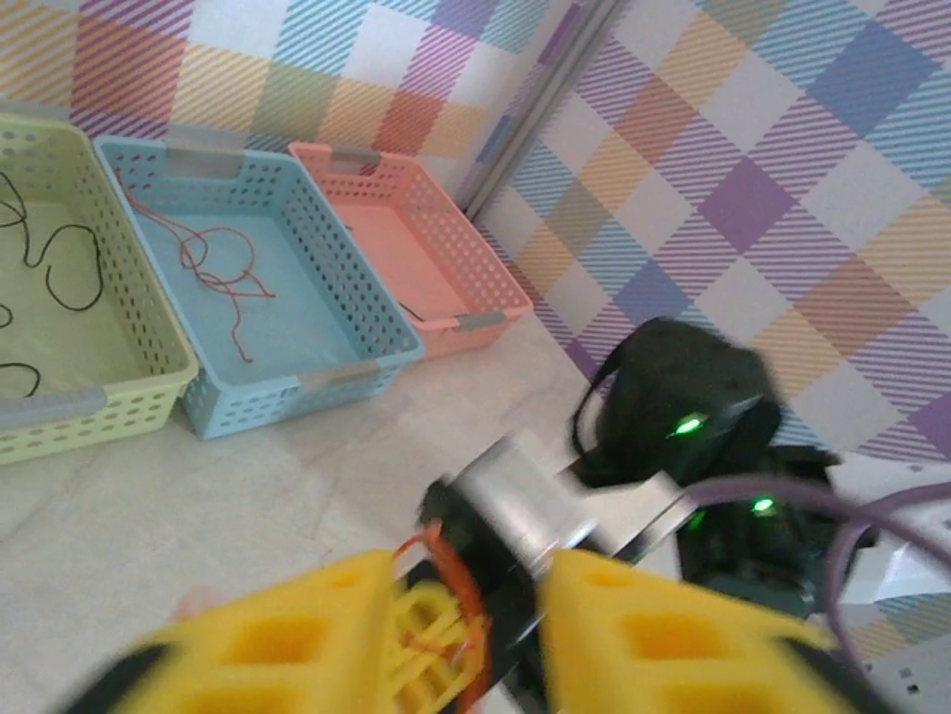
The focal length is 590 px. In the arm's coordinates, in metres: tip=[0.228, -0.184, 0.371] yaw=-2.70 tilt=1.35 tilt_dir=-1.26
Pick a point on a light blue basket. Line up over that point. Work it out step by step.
Light blue basket: pixel (297, 390)
Where the gripper would land: below the picture
Gap right in the picture ≈ -0.001 m
Gap up in the picture ≈ 0.287 m
Picture right, in the arm's axes = (cos(yaw), sin(yaw)) = (cos(-2.70), sin(-2.70)) = (-0.904, -0.427)
Picture up, in the arm's axes = (-sin(yaw), cos(yaw)) = (0.427, -0.904)
Move = gap right × picture right + gap up × picture up = -0.001 × (-0.904, -0.427) + 0.287 × (0.427, -0.904) = (0.123, -0.259) m
Target = tip + move = (0.228, -0.184) + (0.123, -0.259) = (0.351, -0.443) m
Distance to move = √(0.123² + (-0.259)²) = 0.287 m
Already lined up (within 0.02 m)? 0.287 ≥ 0.02, so no
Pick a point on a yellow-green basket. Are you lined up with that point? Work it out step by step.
Yellow-green basket: pixel (75, 420)
Where the gripper would land: below the picture
Gap right in the picture ≈ -0.130 m
Gap up in the picture ≈ 0.219 m
Picture right, in the arm's axes = (cos(yaw), sin(yaw)) = (cos(-2.70), sin(-2.70)) = (-0.904, -0.427)
Picture up, in the arm's axes = (-sin(yaw), cos(yaw)) = (0.427, -0.904)
Move = gap right × picture right + gap up × picture up = -0.130 × (-0.904, -0.427) + 0.219 × (0.427, -0.904) = (0.211, -0.142) m
Target = tip + move = (0.228, -0.184) + (0.211, -0.142) = (0.439, -0.326) m
Distance to move = √(0.211² + (-0.142)²) = 0.254 m
Lined up (within 0.02 m)? 0.254 ≥ 0.02, so no
